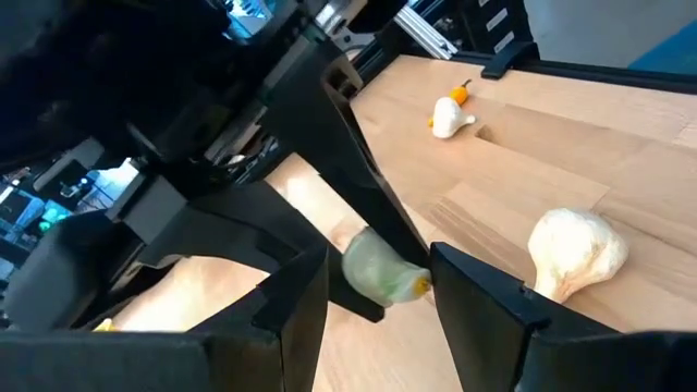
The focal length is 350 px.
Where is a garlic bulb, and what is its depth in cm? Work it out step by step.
Position in the image: (577, 248)
Endpoints: (551, 210), (589, 285)
Apparent size = sqrt((589 - 551)^2 + (285 - 210)^2) = 84 px
Real size: about 4.5 cm
Distance from the camera = focal length * real size / apparent size = 350 * 4.5 / 84 = 18.8 cm
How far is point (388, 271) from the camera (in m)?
0.11
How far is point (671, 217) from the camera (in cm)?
20.3
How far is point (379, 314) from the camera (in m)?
0.12
